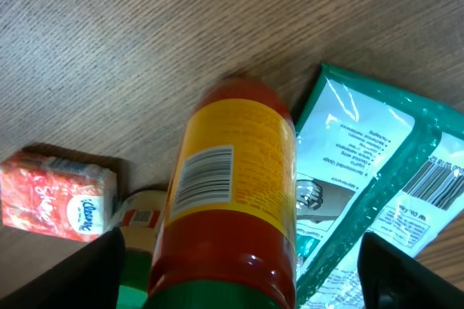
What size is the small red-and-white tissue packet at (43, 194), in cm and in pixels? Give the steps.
True size ≈ 7.6 cm
Endpoints: (0, 186), (112, 207)
Apparent size = sqrt((112 - 0)^2 + (207 - 186)^2) = 114 px
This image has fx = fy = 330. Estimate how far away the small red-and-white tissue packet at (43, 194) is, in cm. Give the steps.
Depth = focal length * true size / apparent size = 330 * 7.6 / 114 = 22.0 cm
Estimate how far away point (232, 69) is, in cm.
20.0
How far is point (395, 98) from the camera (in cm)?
18.7
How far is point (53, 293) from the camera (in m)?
0.061
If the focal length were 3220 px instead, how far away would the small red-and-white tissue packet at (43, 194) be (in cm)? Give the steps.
Depth = focal length * true size / apparent size = 3220 * 7.6 / 114 = 214.7 cm
